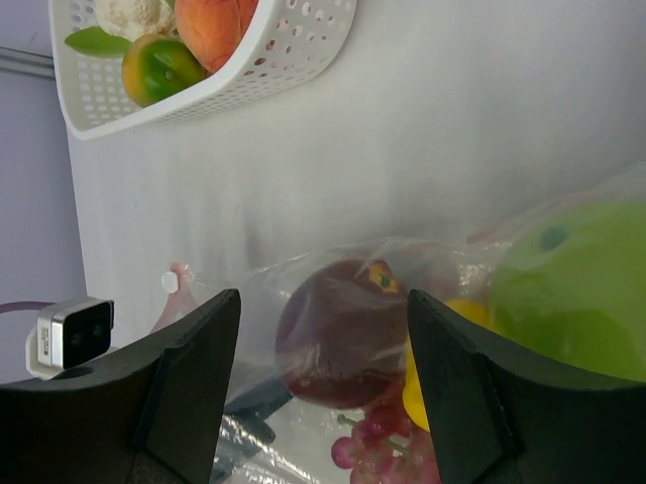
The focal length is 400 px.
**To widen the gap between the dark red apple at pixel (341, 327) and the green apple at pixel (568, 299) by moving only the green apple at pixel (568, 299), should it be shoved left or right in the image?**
Right

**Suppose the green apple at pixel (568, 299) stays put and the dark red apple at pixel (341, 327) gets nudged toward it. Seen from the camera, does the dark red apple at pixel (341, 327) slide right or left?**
Right

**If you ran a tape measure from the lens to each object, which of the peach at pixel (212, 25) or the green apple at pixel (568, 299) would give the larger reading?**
The peach

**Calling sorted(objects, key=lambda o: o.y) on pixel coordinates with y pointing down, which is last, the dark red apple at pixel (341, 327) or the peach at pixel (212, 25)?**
The dark red apple

